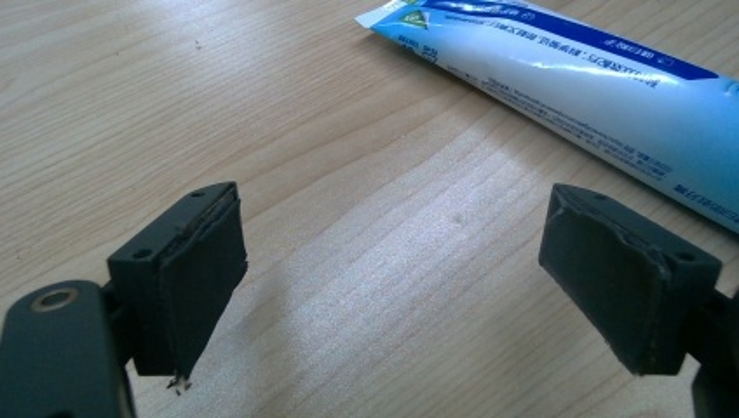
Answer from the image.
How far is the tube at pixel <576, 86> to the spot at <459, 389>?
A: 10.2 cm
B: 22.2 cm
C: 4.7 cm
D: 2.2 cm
A
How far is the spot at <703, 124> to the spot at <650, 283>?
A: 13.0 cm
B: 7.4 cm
B
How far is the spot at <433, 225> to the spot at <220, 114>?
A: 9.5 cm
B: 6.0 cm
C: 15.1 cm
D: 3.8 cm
A
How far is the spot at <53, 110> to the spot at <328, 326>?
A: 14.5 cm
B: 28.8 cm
A
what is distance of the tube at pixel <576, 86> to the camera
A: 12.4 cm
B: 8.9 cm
A
